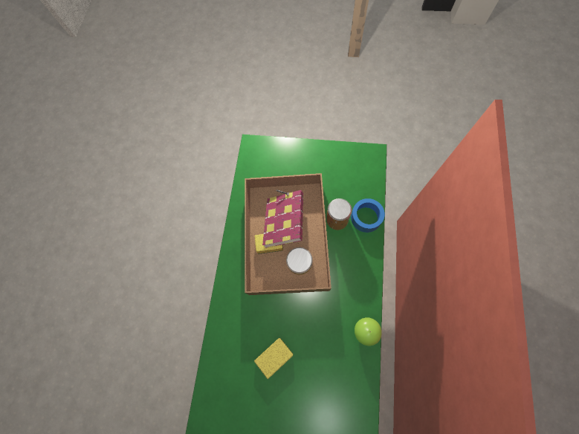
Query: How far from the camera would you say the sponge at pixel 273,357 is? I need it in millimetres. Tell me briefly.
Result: About 969 mm.
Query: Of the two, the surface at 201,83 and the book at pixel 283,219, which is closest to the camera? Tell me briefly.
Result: The book at pixel 283,219 is closest.
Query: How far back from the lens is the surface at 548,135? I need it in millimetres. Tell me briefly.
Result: Approximately 2129 mm.
